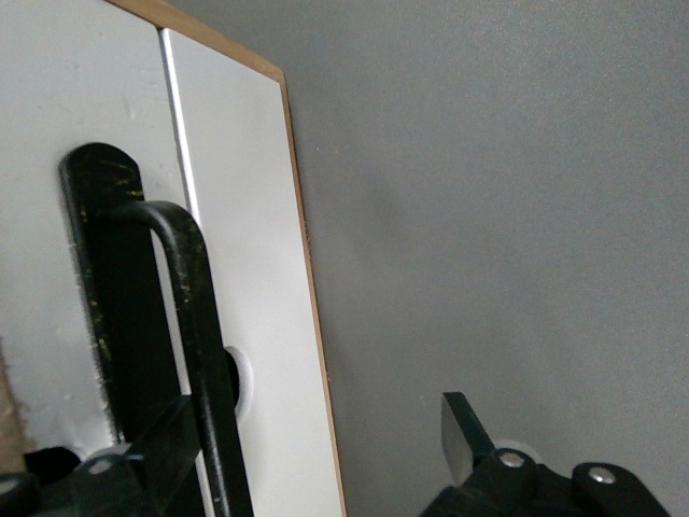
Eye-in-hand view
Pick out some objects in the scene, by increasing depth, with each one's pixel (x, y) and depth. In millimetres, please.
1. black metal door handle: [111, 218], 136 mm
2. white wooden cabinet: [204, 119], 197 mm

